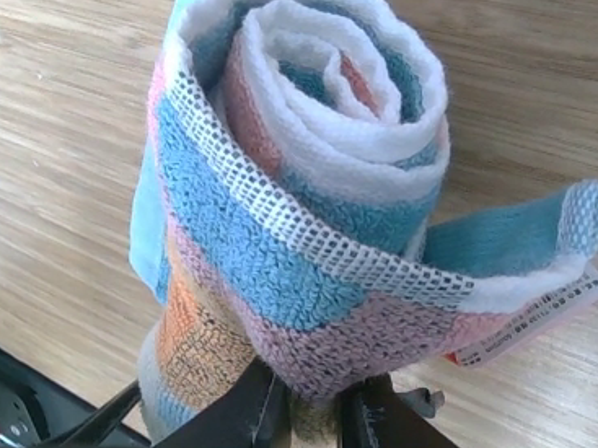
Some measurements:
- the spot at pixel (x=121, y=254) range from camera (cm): 25.2
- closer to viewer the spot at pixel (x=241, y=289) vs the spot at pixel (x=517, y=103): spot at pixel (x=241, y=289)
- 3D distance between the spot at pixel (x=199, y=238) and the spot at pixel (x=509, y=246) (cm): 5.6
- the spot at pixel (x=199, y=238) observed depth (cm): 10.6
